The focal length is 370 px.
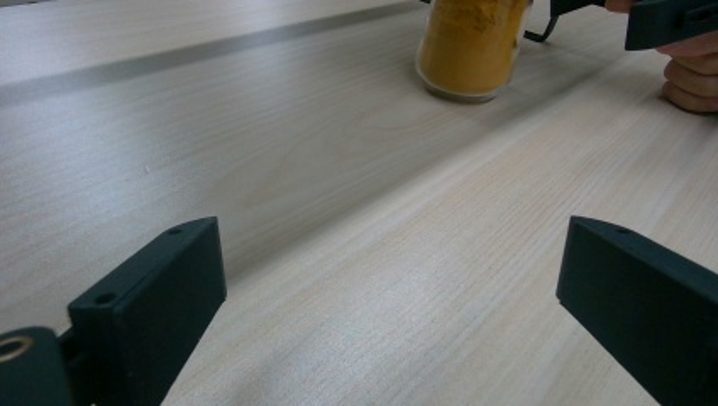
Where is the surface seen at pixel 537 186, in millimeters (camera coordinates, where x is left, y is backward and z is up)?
(-105, -213, 9)

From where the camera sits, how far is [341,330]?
139mm

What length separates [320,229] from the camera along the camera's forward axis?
175 mm

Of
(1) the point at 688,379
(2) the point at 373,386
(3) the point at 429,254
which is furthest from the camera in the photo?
(3) the point at 429,254

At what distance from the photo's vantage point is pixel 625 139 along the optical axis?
0.857 ft

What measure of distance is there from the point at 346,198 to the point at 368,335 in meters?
0.075

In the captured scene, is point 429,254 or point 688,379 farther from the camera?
point 429,254

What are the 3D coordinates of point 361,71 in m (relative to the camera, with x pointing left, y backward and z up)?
(-0.004, -0.305, 0.109)

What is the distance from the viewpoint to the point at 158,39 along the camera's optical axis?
316 mm

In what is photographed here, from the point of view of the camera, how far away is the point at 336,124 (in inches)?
9.55

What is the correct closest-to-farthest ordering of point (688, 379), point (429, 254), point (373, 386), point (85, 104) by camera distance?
point (688, 379)
point (373, 386)
point (429, 254)
point (85, 104)

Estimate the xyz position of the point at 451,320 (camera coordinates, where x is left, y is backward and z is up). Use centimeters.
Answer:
(-3.7, -14.6, -4.7)

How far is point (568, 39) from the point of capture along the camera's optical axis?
1.358ft

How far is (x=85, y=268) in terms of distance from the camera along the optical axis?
5.92 inches

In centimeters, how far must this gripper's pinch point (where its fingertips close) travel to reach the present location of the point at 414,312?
5.3

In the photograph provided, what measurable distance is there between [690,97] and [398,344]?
0.334 meters

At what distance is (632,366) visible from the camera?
70 mm

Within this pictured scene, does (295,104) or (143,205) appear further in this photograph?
(295,104)

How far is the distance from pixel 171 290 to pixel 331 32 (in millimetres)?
346

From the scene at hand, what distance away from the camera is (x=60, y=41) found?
11.76 inches

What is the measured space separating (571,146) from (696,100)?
14.7cm

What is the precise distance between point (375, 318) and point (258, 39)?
0.291 meters

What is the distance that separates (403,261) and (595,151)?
172mm

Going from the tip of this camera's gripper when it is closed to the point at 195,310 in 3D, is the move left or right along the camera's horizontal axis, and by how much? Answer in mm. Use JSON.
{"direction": "left", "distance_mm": 46}

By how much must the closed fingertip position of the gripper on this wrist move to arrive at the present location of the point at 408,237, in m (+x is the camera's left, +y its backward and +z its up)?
(-0.014, -0.063, -0.010)

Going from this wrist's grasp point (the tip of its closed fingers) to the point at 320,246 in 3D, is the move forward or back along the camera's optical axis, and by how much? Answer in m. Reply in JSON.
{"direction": "forward", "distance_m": 0.055}

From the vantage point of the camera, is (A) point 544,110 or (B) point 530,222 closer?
(B) point 530,222
